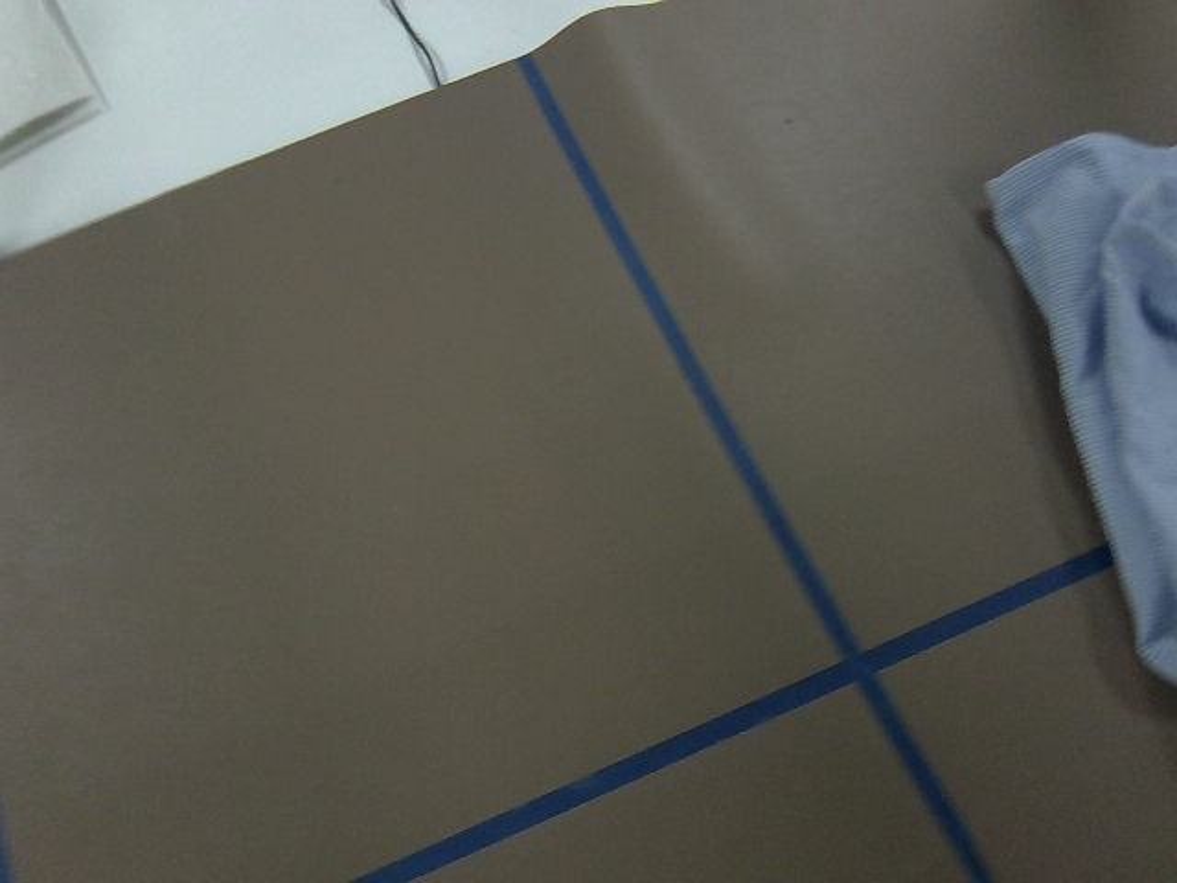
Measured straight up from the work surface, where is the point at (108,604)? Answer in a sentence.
Relative to the work surface, the height of the point at (108,604) is 0.0 cm.

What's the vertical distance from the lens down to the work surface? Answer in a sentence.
The lens's height over the work surface is 40.3 cm.

